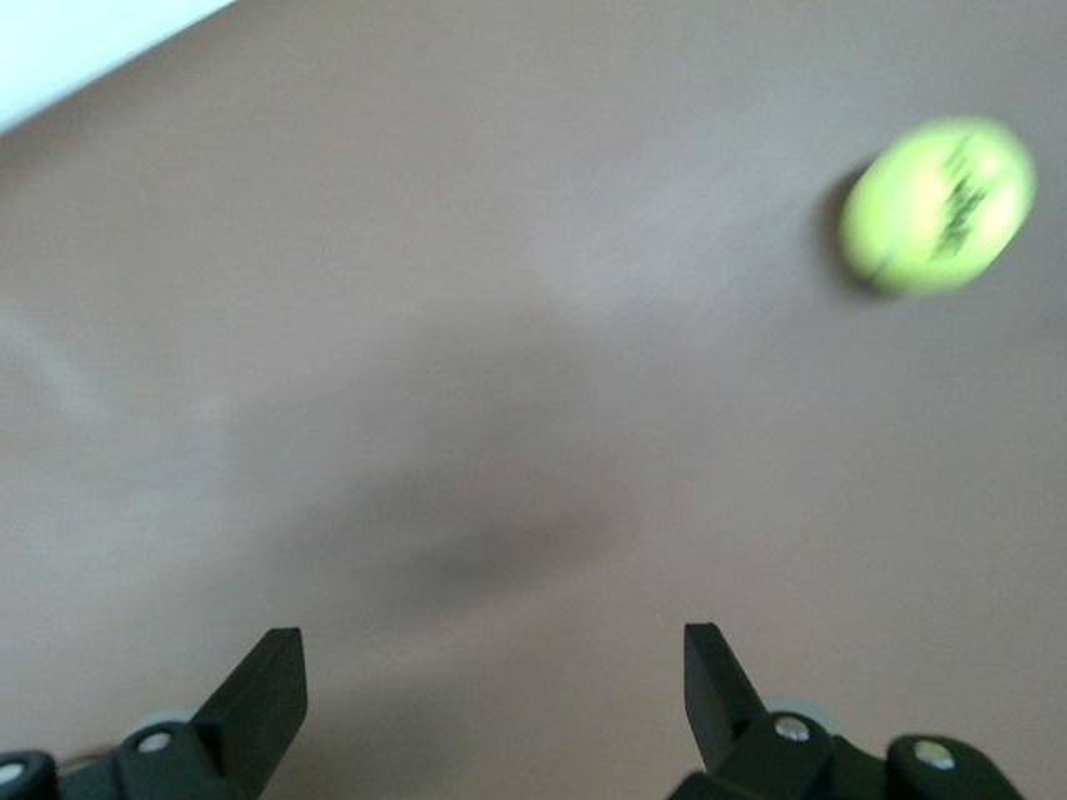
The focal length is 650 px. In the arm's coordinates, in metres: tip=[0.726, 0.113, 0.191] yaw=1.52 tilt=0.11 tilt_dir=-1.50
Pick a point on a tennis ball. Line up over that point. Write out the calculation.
Tennis ball: pixel (942, 200)
Spot straight below the gripper: (550, 467)
Error right in the picture ≈ 0.168 m
Error up in the picture ≈ 0.127 m
Picture right, in the arm's axes = (cos(yaw), sin(yaw)) = (cos(1.52), sin(1.52)) = (0.051, 0.999)
Picture up, in the arm's axes = (-sin(yaw), cos(yaw)) = (-0.999, 0.051)
Move = error right × picture right + error up × picture up = 0.168 × (0.051, 0.999) + 0.127 × (-0.999, 0.051) = (-0.118, 0.174) m
New position = tip + move = (0.726, 0.113) + (-0.118, 0.174) = (0.608, 0.287) m
Distance to move = √((-0.118)² + 0.174²) = 0.210 m
Lined up to begin with (within 0.02 m)? 0.210 ≥ 0.02, so no
